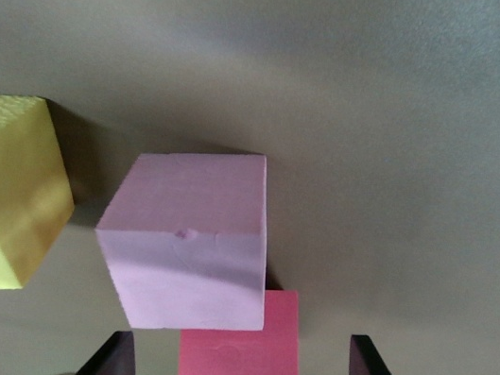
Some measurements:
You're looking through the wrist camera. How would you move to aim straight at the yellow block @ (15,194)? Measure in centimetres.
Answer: left by 9.1 and up by 7.2
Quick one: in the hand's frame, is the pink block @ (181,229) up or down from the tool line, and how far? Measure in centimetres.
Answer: up by 5.9
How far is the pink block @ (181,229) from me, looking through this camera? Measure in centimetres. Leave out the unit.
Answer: 13.5
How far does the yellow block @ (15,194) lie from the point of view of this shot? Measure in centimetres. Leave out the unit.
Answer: 14.6
